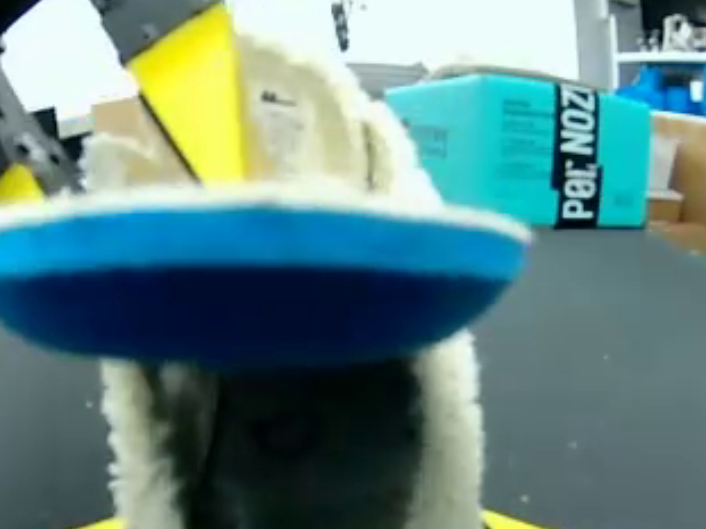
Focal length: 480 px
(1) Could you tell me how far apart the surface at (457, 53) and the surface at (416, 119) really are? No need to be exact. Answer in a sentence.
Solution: The distance is about 314 cm.
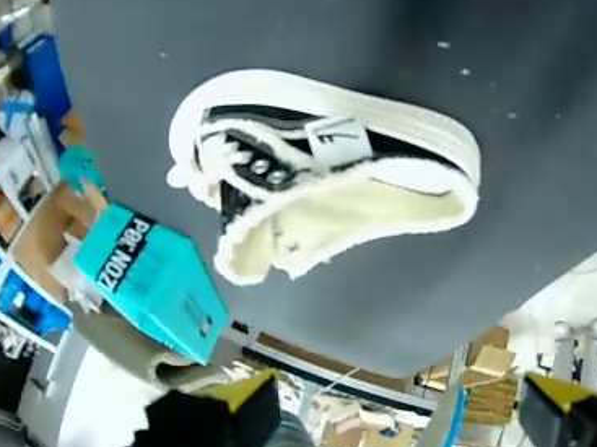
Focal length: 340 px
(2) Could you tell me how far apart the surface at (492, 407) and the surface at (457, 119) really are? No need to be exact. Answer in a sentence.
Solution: The distance is about 296 cm.
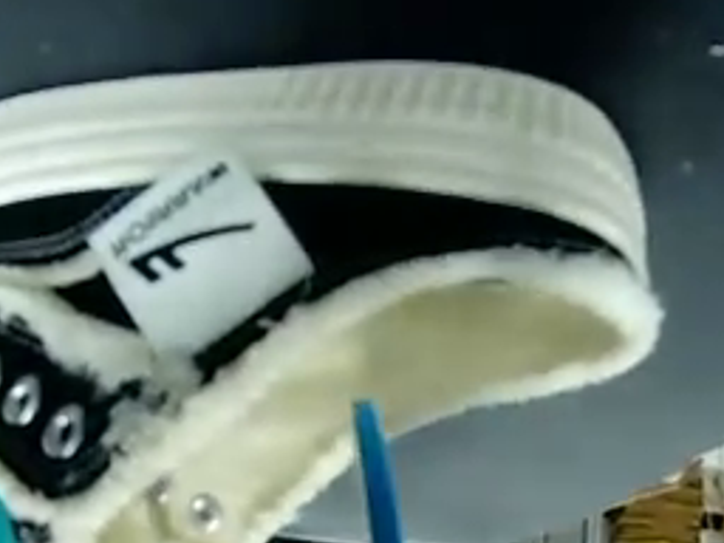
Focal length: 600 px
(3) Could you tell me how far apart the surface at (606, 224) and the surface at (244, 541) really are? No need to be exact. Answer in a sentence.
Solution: The distance is about 13 cm.
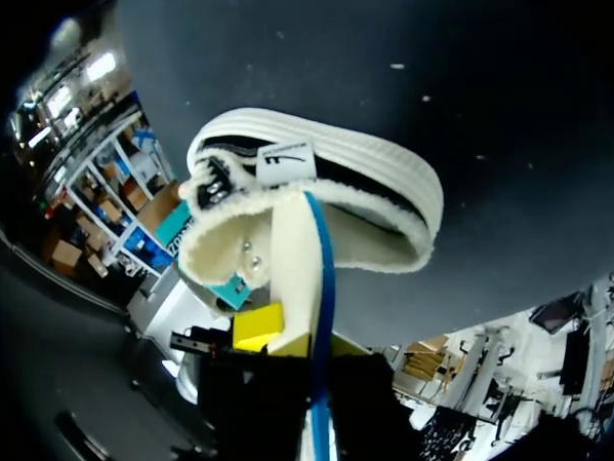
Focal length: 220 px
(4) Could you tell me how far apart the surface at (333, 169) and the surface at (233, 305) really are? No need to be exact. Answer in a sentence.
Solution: The distance is about 67 cm.
